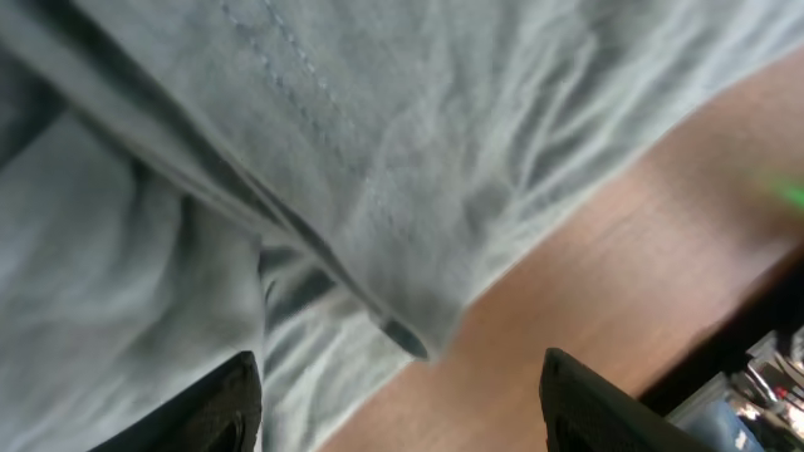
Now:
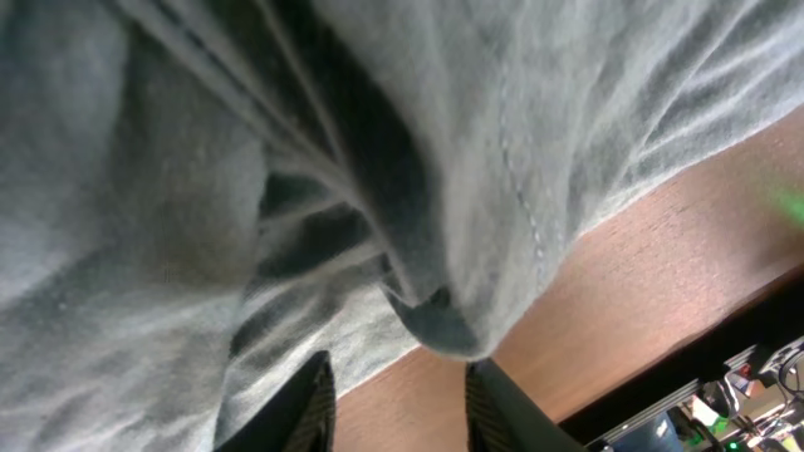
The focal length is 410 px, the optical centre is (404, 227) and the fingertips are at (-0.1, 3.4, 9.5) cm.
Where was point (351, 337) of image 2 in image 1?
[355, 355]
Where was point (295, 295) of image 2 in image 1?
[305, 326]
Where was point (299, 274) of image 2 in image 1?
[307, 309]
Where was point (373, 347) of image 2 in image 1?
[375, 362]
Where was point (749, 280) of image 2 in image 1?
[743, 268]
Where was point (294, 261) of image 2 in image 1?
[302, 301]
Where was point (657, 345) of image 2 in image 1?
[671, 342]
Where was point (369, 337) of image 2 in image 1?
[370, 354]
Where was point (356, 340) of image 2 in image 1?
[360, 358]
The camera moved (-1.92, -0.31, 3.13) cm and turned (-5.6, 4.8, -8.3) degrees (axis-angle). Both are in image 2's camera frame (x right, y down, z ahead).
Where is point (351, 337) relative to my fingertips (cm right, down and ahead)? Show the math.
Same point in image 1: (355, 355)
Lens distortion: small
Corrected for the turn = (355, 355) rotated by (5.6, -4.8, 8.3) degrees = (306, 303)
Parallax in x = 306 - 351 = -45 px
Pixels from centre = 306 - 404 = -98 px
Depth = (focal length * move right - pixels from centre * move ahead) / parallax = (410 * (-1.92) - (-98) * 3.13) / (-45) = (-787.2 - (-306.74)) / (-45) = -480.46 / (-45) = 10.7 cm
Right of the camera = (x - centre x) * depth / focal length = (351 - 404) * 10.7 / 410 = -1.4 cm
Down from the camera = (y - centre y) * depth / focal length = (337 - 227) * 10.7 / 410 = 2.9 cm
Offset = (right, down, depth) - fingertips = (-1.4, 2.9, 10.7) - (-0.1, 3.4, 9.5) = (-1.3, -0.5, 1.2) cm
Between the fingers? maybe
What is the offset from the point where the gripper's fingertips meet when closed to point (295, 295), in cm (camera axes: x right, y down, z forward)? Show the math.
Same point in image 1: (305, 326)
Lens distortion: small
Corrected for the turn = (305, 326) rotated by (5.6, -4.8, 8.3) degrees = (259, 269)
Parallax in x = 259 - 295 = -36 px
Pixels from centre = 259 - 404 = -145 px
Depth = (focal length * move right - pixels from centre * move ahead) / parallax = (410 * (-1.92) - (-145) * 3.13) / (-36) = (-787.2 - (-453.85)) / (-36) = -333.35 / (-36) = 9.3 cm
Right of the camera = (x - centre x) * depth / focal length = (295 - 404) * 9.3 / 410 = -2.5 cm
Down from the camera = (y - centre y) * depth / focal length = (295 - 227) * 9.3 / 410 = 1.5 cm
Offset = (right, down, depth) - fingertips = (-2.5, 1.5, 9.3) - (-0.1, 3.4, 9.5) = (-2.4, -1.9, -0.2) cm
Between the fingers? maybe
